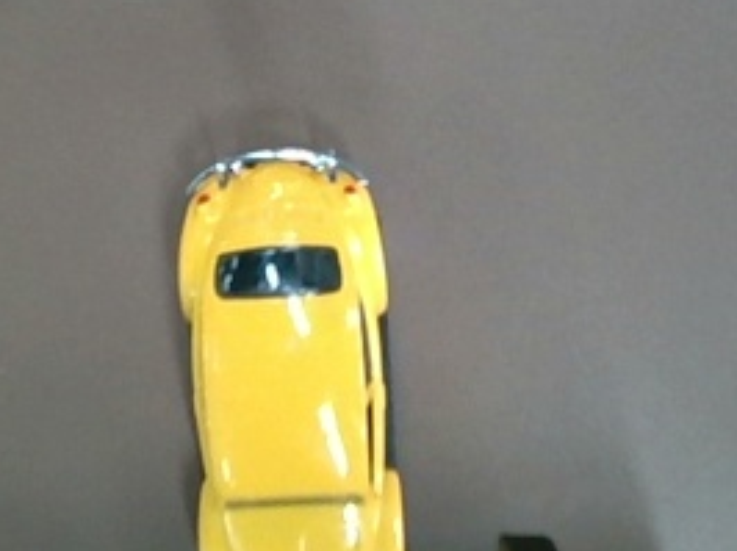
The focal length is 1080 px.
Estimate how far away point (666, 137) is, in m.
0.247
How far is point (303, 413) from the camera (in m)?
0.227
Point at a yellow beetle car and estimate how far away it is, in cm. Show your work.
Location: (283, 247)
Endpoints: (194, 391), (387, 378)
Span in the image = sqrt((387 - 194)**2 + (391 - 378)**2) = 193 px
Real span ~ 4.2 cm
Distance = focal length * real span / span in the image = 1080 * 4.2 / 193 = 23.5 cm
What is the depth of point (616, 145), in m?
0.248
